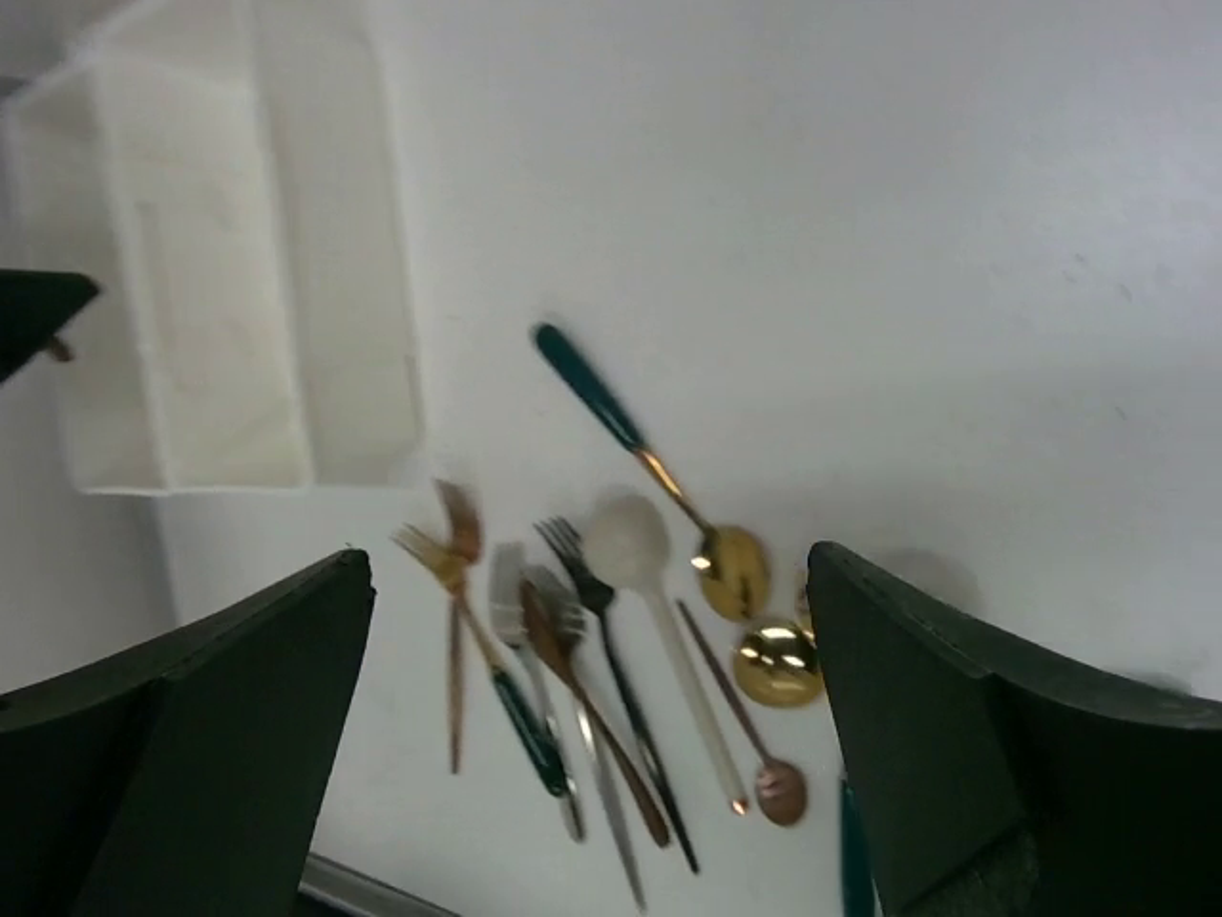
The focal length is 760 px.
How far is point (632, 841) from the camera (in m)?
0.442
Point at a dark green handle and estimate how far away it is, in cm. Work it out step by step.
Location: (554, 342)
Opposite edges: (538, 326), (640, 447)
Apparent span = sqrt((640 - 538)^2 + (447 - 326)^2) = 158 px
True span ≈ 8.4 cm
Depth = focal length * true span / apparent span = 760 * 8.4 / 158 = 40.4 cm
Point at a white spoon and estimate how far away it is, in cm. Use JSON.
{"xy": [625, 543], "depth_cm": 38.6}
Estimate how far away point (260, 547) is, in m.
0.593
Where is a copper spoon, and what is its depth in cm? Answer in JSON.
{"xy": [778, 782], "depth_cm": 37.5}
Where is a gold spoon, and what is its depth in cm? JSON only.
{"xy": [732, 564], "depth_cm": 36.1}
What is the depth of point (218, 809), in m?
0.091
